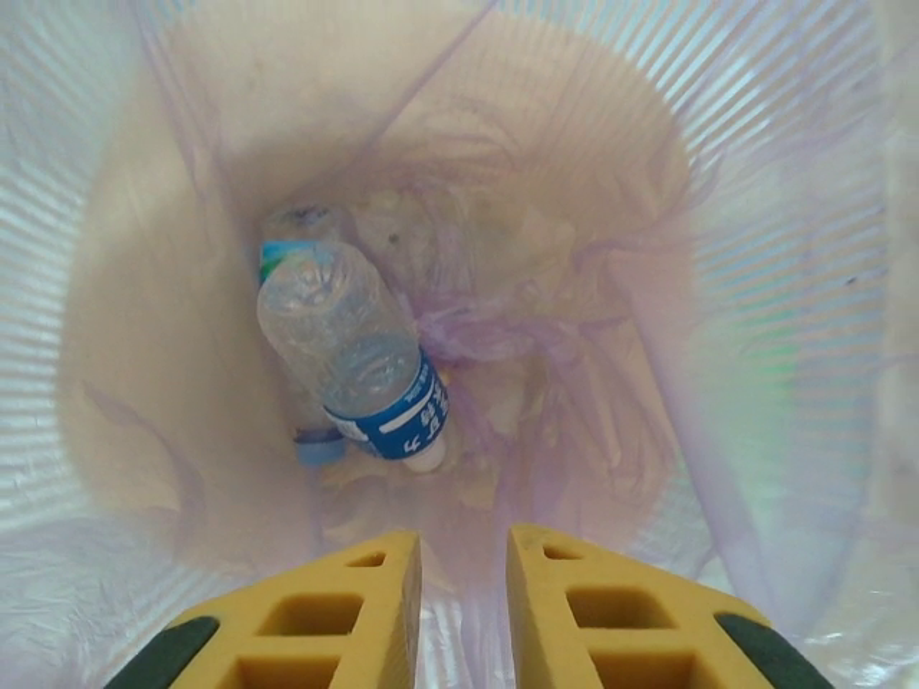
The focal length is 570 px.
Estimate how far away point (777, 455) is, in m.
0.163
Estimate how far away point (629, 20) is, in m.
0.195
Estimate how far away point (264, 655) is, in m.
0.058
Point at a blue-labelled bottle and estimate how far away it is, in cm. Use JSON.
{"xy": [330, 316], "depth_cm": 27.0}
